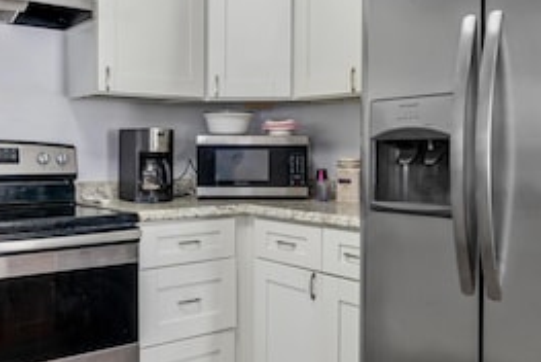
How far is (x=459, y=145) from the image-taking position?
1568 mm

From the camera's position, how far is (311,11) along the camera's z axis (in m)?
2.80

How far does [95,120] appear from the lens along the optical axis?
9.39 feet

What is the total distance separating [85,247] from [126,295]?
0.26 meters

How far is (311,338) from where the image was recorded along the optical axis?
241 cm

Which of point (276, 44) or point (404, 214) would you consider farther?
point (276, 44)

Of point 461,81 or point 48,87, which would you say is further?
point 48,87

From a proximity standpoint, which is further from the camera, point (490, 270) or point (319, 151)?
point (319, 151)

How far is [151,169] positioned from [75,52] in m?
0.64

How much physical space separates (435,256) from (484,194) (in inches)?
10.2

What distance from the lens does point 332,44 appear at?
2.72 m

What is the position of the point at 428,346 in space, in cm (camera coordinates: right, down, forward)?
(42, 44, 174)

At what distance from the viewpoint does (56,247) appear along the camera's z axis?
2.06 metres

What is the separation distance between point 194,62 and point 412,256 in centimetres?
154

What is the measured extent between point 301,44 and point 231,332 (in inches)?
52.3

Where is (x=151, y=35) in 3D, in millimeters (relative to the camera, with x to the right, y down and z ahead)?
(-543, -655, 2700)

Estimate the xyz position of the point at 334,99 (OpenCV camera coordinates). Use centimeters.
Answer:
(29, -40, 298)

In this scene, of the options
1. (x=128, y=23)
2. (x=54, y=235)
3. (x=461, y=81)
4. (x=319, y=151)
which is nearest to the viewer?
(x=461, y=81)

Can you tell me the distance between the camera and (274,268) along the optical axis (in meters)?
2.54

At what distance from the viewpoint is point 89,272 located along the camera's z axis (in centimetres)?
217

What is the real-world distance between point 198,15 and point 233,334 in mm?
1463

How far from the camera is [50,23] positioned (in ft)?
8.71

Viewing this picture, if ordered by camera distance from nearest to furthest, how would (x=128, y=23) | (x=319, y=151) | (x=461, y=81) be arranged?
(x=461, y=81) → (x=128, y=23) → (x=319, y=151)
